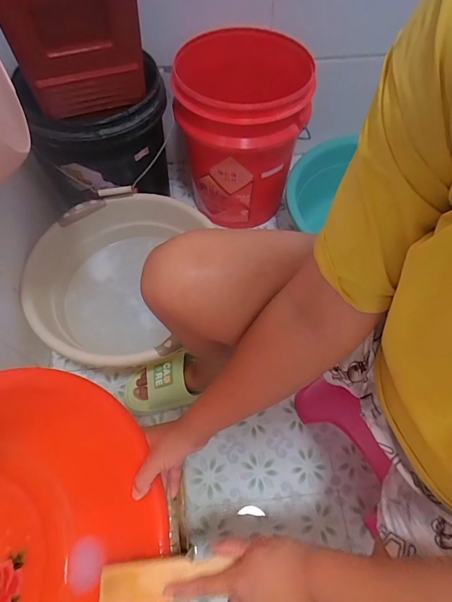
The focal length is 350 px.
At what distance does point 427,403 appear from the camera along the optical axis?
0.293m

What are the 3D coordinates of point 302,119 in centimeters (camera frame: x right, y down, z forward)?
(16.6, -39.6, 76.9)

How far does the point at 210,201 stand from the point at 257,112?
301 millimetres

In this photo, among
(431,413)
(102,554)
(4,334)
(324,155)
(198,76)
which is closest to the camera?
(431,413)

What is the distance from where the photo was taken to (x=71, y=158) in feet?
2.539

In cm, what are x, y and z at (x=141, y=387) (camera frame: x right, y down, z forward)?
(-18.4, 18.8, 76.5)

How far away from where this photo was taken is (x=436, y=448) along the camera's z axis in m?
0.305

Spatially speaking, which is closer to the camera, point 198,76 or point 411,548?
point 411,548

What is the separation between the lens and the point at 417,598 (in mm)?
267

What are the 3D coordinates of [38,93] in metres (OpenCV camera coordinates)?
(-0.334, -0.370, 0.627)

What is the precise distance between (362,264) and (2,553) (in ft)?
1.547

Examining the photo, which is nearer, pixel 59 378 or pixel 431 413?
pixel 431 413

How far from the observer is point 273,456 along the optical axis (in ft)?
2.401

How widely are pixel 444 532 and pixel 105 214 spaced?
33.27 inches

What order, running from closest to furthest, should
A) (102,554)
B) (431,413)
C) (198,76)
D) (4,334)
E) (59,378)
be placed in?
1. (431,413)
2. (59,378)
3. (102,554)
4. (4,334)
5. (198,76)

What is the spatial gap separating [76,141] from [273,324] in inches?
23.90

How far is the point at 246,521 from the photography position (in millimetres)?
678

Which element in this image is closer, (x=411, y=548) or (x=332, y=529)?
(x=411, y=548)

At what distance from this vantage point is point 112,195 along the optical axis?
84.0 centimetres

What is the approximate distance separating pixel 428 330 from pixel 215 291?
196 mm

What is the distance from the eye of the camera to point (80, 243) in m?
0.872

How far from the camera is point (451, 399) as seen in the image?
0.878 feet

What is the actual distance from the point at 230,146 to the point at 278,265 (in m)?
0.496
